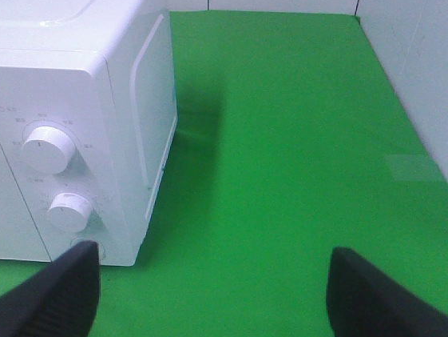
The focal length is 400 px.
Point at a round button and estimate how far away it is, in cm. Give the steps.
Position in the image: (48, 150)
Edges: (36, 170), (59, 129)
Size in pixels = √((59 − 36)² + (170 − 129)²) = 47 px
Real size ≈ 3.9 cm
Distance = focal length × real size ÷ size in pixels = 400 × 3.9 ÷ 47 = 33.2 cm
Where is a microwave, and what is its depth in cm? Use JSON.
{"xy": [69, 112], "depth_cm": 30.8}
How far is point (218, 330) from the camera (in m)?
0.395
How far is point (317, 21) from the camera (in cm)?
100.8
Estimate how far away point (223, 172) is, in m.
0.574
